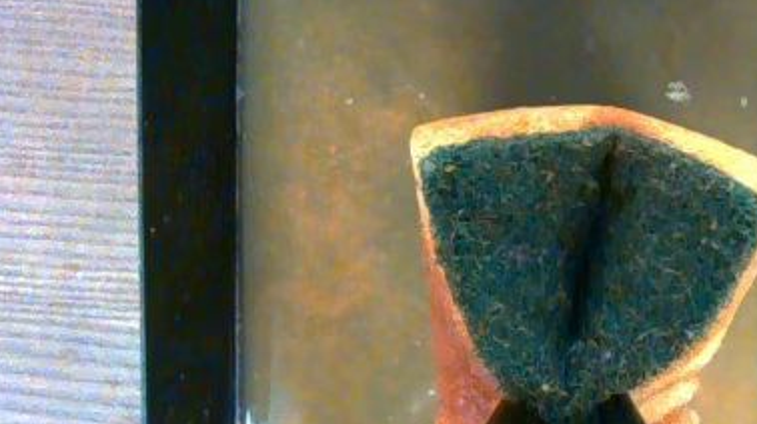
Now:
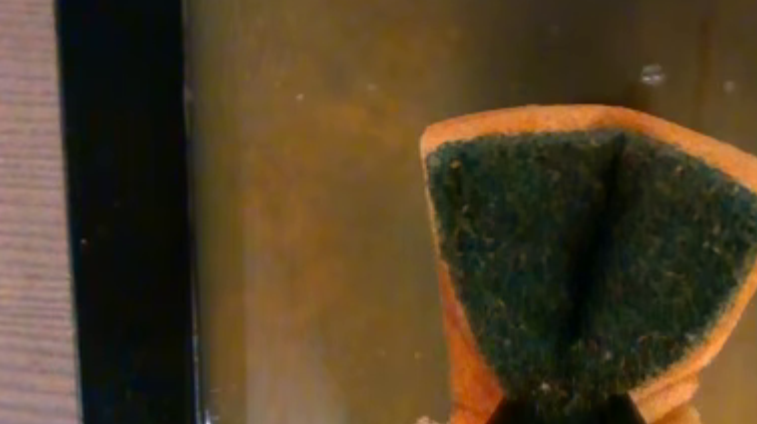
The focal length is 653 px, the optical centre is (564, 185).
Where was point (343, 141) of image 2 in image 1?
[386, 141]
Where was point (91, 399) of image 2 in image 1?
[153, 380]
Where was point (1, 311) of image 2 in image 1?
[37, 300]
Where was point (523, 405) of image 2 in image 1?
on the gripper
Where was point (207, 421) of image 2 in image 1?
[246, 407]
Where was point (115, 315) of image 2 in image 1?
[173, 301]
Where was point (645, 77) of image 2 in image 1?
[670, 93]
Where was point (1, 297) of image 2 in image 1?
[38, 286]
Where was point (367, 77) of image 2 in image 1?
[411, 82]
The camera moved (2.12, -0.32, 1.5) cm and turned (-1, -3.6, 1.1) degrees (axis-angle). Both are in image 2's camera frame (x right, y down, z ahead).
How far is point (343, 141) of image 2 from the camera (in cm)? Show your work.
In image 1: (386, 141)
Lens distortion: small
Without the rotation = (386, 141) rotated by (1, 3.6, -1.1) degrees = (428, 133)
Disparity in x = 428 - 343 = 85 px
Pixels from centre = 428 - 564 = -136 px
Depth = (focal length * move right - pixels from centre * move ahead) / disparity = (653 * 2.12 - (-136) * 1.5) / 85 = (1384.36 - (-204)) / 85 = 1588.36 / 85 = 18.7 cm
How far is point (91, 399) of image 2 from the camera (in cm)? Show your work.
In image 1: (153, 380)
Lens distortion: small
Without the rotation = (153, 380) rotated by (1, 3.6, -1.1) degrees = (214, 368)
Disparity in x = 214 - 91 = 123 px
Pixels from centre = 214 - 564 = -350 px
Depth = (focal length * move right - pixels from centre * move ahead) / disparity = (653 * 2.12 - (-350) * 1.5) / 123 = (1384.36 - (-525)) / 123 = 1909.36 / 123 = 15.5 cm
